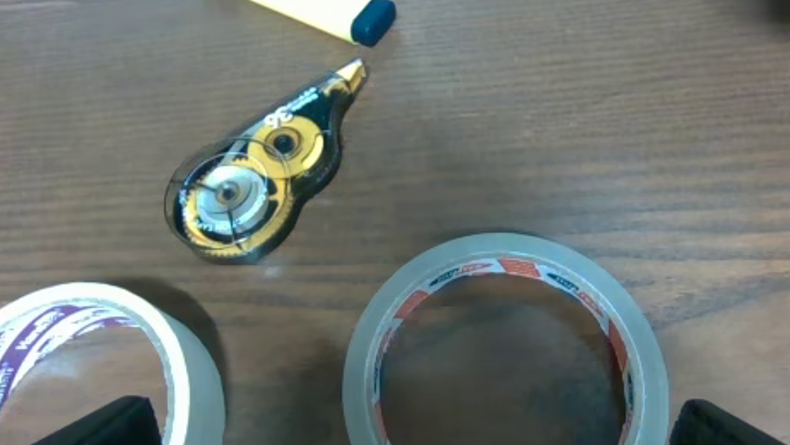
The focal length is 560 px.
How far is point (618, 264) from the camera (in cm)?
18.5
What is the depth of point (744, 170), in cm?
19.5
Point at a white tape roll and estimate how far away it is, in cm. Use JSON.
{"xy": [495, 254], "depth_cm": 18.0}
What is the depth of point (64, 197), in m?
0.227
